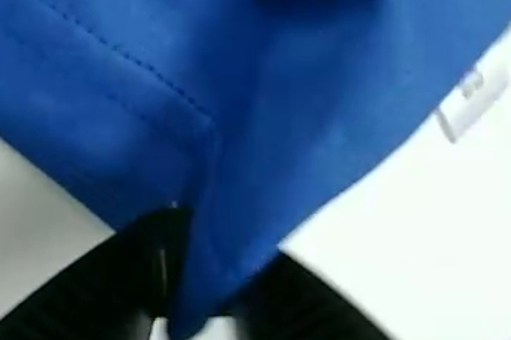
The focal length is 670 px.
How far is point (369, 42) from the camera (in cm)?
11.6
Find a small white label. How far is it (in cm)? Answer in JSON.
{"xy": [485, 83], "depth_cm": 12.8}
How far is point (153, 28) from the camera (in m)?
0.118
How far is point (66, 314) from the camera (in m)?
0.099
